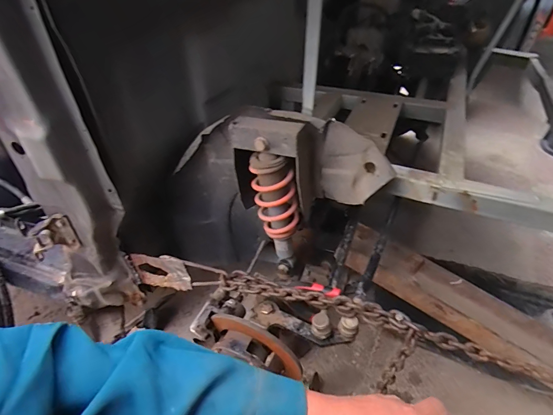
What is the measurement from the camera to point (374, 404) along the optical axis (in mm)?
346

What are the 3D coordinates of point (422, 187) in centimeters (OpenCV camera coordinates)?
(25.2, -3.4, 58.6)

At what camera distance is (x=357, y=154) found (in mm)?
579

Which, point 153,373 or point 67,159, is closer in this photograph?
point 153,373

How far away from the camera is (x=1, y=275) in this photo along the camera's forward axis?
82.0cm

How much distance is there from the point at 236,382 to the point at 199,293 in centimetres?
69.6

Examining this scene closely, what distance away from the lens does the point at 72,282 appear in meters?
0.777

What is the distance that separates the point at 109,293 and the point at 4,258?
12.36 inches

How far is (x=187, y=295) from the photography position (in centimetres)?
98.5

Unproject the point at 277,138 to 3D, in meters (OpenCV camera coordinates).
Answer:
(0.001, -0.113, 0.558)

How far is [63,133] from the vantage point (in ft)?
1.728

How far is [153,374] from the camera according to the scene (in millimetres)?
292

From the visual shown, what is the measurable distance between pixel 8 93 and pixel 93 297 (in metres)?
0.471

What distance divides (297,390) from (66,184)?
48.5 cm

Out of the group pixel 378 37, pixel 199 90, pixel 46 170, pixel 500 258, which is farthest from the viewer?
pixel 500 258

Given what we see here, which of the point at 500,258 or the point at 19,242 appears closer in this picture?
the point at 19,242

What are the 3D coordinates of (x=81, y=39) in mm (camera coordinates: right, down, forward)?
(-358, -308, 623)

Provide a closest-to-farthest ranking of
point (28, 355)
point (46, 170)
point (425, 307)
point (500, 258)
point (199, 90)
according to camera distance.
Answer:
point (28, 355) < point (46, 170) < point (425, 307) < point (199, 90) < point (500, 258)

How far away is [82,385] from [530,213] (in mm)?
626

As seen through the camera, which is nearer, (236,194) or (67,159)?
(67,159)

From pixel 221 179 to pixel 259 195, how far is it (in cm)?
13.4

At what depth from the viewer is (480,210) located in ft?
1.853

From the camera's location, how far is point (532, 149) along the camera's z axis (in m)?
1.677
